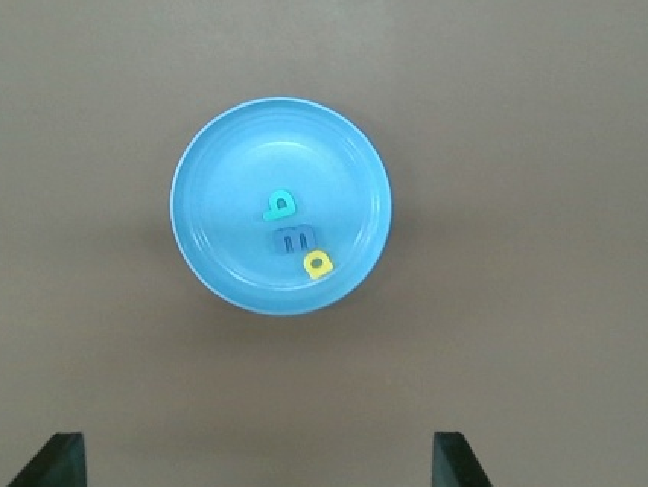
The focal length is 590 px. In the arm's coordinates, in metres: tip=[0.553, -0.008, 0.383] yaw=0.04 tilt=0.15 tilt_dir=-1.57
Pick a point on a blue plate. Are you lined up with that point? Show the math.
Blue plate: at (282, 192)
Spot straight below the gripper: (289, 193)
Offset right in the picture ≈ -0.006 m
Offset up in the picture ≈ 0.001 m
Picture right, in the arm's axes = (cos(yaw), sin(yaw)) = (cos(0.04), sin(0.04)) = (0.999, 0.040)
Picture up, in the arm's axes = (-sin(yaw), cos(yaw)) = (-0.040, 0.999)
Move = offset right × picture right + offset up × picture up = -0.006 × (0.999, 0.040) + 0.001 × (-0.040, 0.999) = (-0.006, 0.001) m
Target = tip + move = (0.553, -0.008) + (-0.006, 0.001) = (0.547, -0.007) m
Distance to move = √((-0.006)² + 0.001²) = 0.006 m
Lined up (within 0.02 m)? 0.006 < 0.02, so yes
